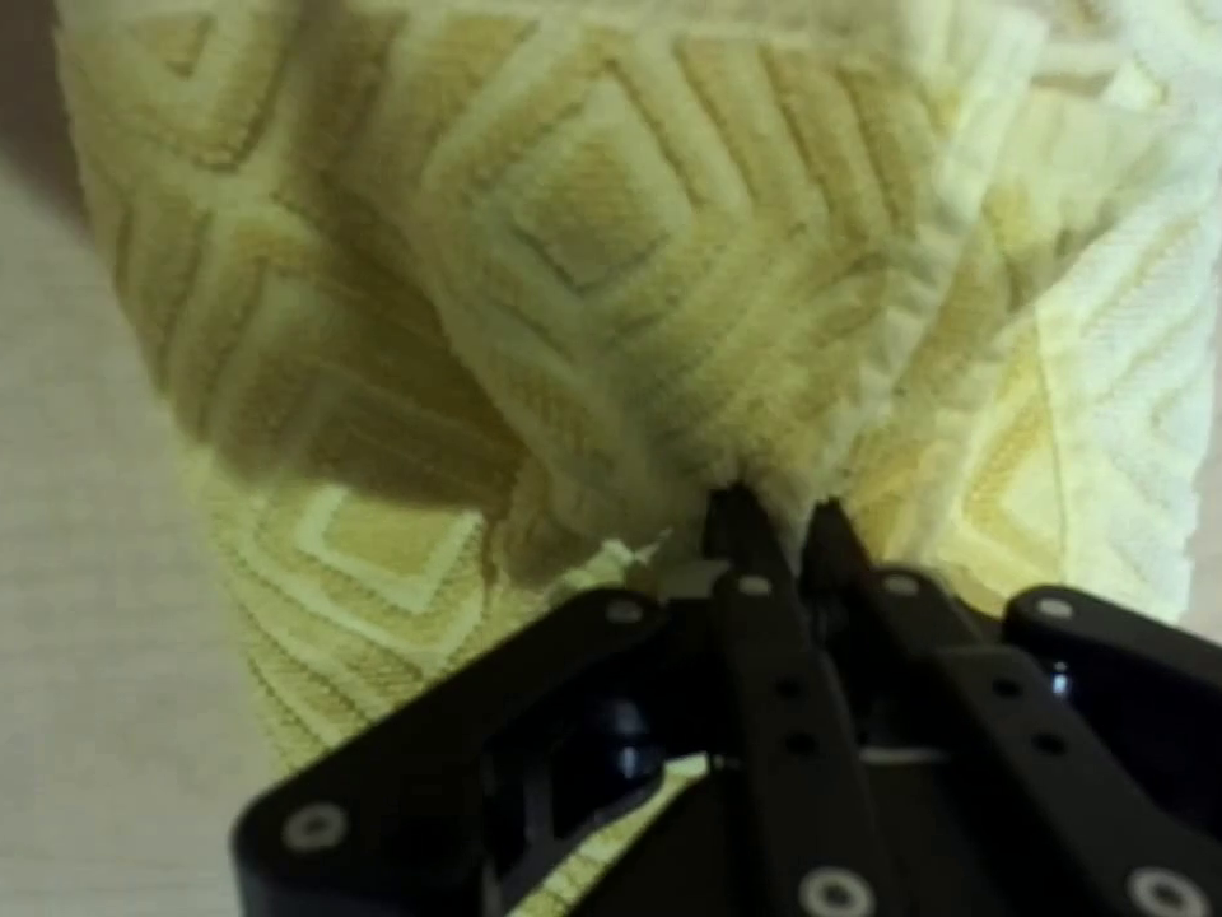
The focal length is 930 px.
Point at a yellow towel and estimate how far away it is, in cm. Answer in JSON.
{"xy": [605, 205], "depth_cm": 14.9}
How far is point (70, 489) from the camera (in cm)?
17.6
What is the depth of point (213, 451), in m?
0.158
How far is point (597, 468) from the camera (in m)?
0.157
